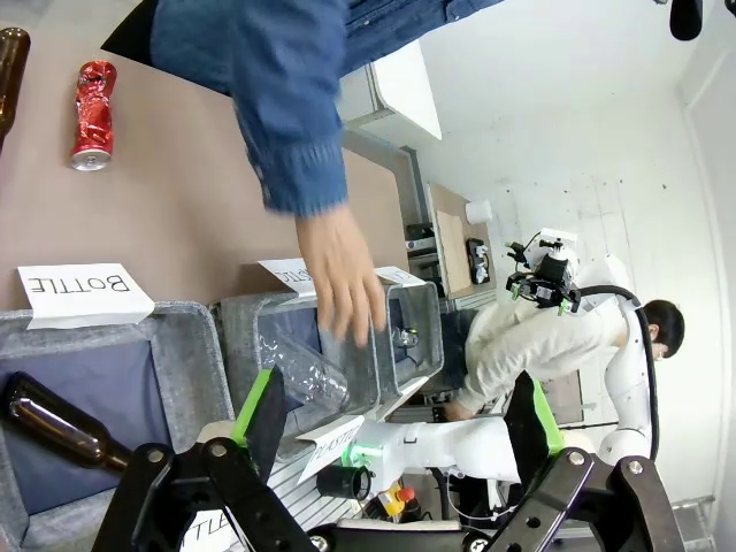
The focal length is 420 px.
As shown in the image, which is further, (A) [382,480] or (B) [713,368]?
(B) [713,368]

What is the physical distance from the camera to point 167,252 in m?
0.493

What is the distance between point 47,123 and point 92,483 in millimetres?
399

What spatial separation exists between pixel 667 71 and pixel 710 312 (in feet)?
5.141

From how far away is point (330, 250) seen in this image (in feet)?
1.466

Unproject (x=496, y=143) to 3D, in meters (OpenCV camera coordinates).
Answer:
(1.013, -1.046, 2.846)

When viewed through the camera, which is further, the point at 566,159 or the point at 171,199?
the point at 566,159

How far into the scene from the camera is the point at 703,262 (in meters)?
2.026

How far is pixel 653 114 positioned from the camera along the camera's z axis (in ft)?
7.120

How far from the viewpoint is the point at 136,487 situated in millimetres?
82

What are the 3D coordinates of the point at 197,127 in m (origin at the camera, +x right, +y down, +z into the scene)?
(-0.238, -0.233, 0.554)

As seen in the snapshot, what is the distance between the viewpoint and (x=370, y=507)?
0.963 meters

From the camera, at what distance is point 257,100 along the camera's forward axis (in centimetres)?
36.8

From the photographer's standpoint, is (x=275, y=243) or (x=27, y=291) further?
(x=275, y=243)

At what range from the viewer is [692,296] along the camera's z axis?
2.075 metres

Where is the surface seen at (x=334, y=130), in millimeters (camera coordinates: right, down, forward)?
(-25, -157, 405)

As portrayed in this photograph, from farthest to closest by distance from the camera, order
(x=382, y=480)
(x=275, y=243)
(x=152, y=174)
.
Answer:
(x=382, y=480) → (x=275, y=243) → (x=152, y=174)

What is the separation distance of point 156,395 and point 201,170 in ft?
1.034

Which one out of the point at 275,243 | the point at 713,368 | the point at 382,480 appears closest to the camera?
the point at 275,243

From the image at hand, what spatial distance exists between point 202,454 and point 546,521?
0.279 feet

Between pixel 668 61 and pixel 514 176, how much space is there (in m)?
1.411

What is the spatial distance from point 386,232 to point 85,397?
813 millimetres

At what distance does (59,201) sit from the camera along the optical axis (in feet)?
1.209
